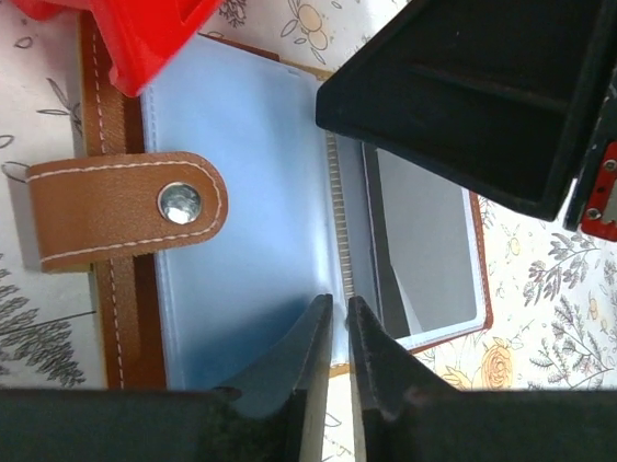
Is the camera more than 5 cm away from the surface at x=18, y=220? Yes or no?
Yes.
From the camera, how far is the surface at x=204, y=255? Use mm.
Along the camera's viewing axis, the surface at x=204, y=255 is 123 mm out.
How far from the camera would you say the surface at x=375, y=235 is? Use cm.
The camera sees the surface at x=375, y=235 at a depth of 16.2 cm.
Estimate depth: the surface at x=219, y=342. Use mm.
The depth of the surface at x=219, y=342 is 122 mm.
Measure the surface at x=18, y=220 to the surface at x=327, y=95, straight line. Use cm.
The actual distance between the surface at x=18, y=220 and the surface at x=327, y=95 is close to 8.4 cm.
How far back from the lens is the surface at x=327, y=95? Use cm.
Looking through the camera, the surface at x=327, y=95 is about 13.9 cm away.
